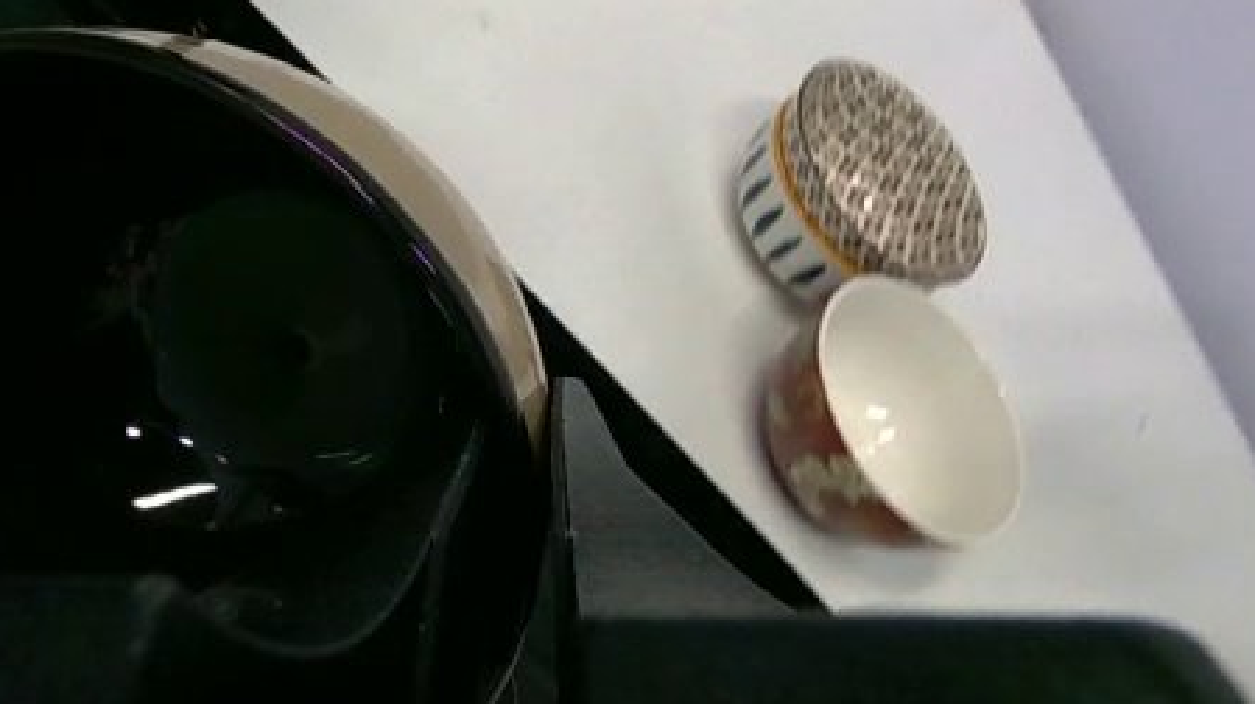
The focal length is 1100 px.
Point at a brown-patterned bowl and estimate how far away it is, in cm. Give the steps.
Pixel: (893, 437)
Endpoints: (797, 335), (995, 532)
Apparent size = √((995 − 797)² + (532 − 335)²) = 279 px
Physical size ≈ 11.3 cm
Distance = focal length × physical size / apparent size = 1100 × 11.3 / 279 = 44.6 cm
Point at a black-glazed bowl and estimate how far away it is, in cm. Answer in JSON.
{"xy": [85, 317], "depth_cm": 17.6}
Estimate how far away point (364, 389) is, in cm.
17.5
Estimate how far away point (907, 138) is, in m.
0.523
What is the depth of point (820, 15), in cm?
67.1
